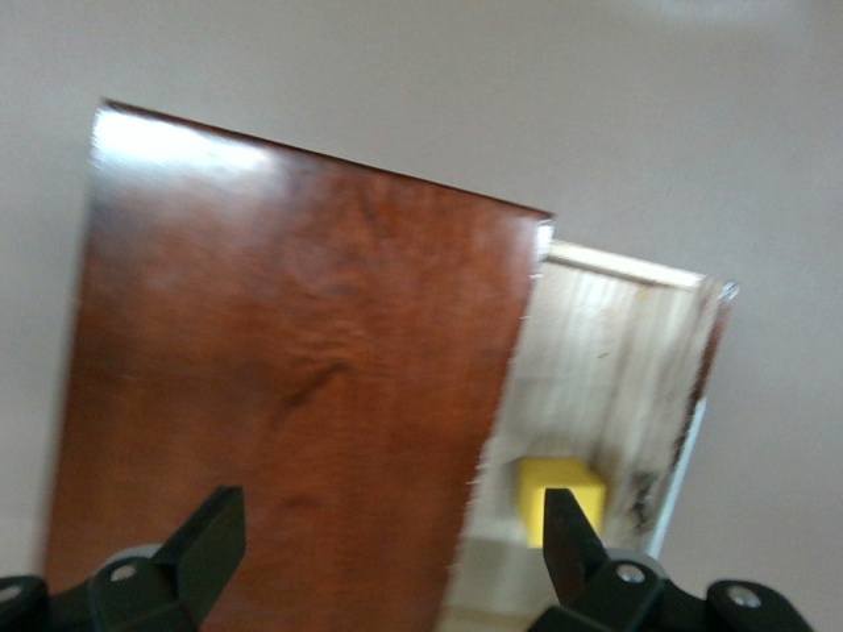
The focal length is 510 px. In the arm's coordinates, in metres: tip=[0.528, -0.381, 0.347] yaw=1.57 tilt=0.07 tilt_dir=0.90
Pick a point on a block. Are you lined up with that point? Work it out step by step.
Block: pixel (574, 477)
Spot straight below the gripper: (396, 395)
Offset right in the picture ≈ 0.134 m
Offset up in the picture ≈ -0.088 m
Picture right, in the arm's axes = (cos(yaw), sin(yaw)) = (cos(1.57), sin(1.57)) = (0.001, 1.000)
Picture up, in the arm's axes = (-sin(yaw), cos(yaw)) = (-1.000, 0.001)
Move = offset right × picture right + offset up × picture up = 0.134 × (0.001, 1.000) + (-0.088) × (-1.000, 0.001) = (0.088, 0.134) m
New position = tip + move = (0.528, -0.381) + (0.088, 0.134) = (0.616, -0.247) m
Length of the move = √(0.088² + 0.134²) = 0.160 m
Lined up (within 0.02 m)? 0.160 ≥ 0.02, so no
